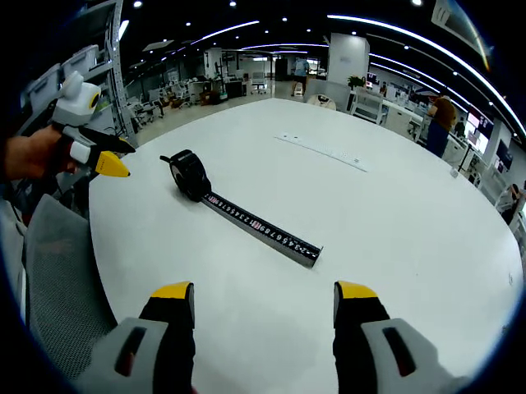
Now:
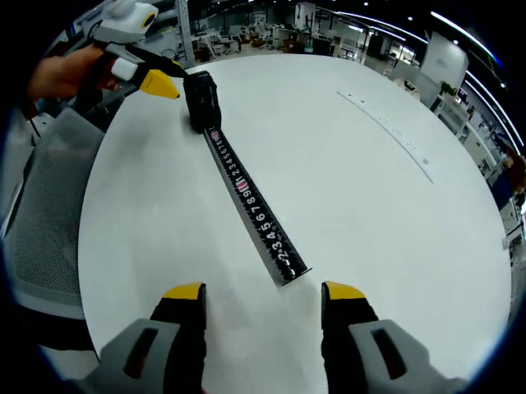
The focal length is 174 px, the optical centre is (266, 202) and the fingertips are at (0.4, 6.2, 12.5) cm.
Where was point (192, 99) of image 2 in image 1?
[187, 176]
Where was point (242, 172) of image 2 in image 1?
[251, 217]
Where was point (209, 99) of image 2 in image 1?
[200, 174]
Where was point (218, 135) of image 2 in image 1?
[215, 198]
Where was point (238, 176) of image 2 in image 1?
[250, 221]
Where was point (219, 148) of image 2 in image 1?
[223, 208]
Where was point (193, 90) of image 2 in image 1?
[186, 169]
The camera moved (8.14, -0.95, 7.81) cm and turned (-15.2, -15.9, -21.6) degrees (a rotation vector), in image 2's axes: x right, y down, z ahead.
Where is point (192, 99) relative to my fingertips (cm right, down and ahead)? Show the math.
In image 1: (187, 176)
Lens distortion: too large to triangulate
Estimated depth ≈ 19.3 cm
Right of the camera ≈ -10.0 cm
Down from the camera ≈ -14.1 cm
From the fingertips = (right, down, depth) - fingertips = (-10.0, -14.1, 19.3) - (0.4, 6.2, 12.5) = (-10.4, -20.3, 6.8) cm
Between the fingers? no
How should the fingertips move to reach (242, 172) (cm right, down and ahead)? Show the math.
In image 1: (251, 217)
Lens distortion: small
With the camera's turn undone = (251, 217) rotated by (15.2, 15.9, 21.6) degrees = (303, 174)
Disparity in x = 303 - 242 = 61 px
Pixels from centre = 303 - 266 = 37 px
Depth = (focal length * move right - pixels from centre * move ahead) / disparity = (174 * 8.14 - 37 * 7.81) / 61 = (1416.36 - 288.97) / 61 = 1127.39 / 61 = 18.5 cm
Right of the camera = (x - centre x) * depth / focal length = (242 - 266) * 18.5 / 174 = -2.6 cm
Down from the camera = (y - centre y) * depth / focal length = (172 - 202) * 18.5 / 174 = -3.2 cm
From the fingertips = (right, down, depth) - fingertips = (-2.6, -3.2, 18.5) - (0.4, 6.2, 12.5) = (-3.0, -9.4, 6.0) cm
Between the fingers? no
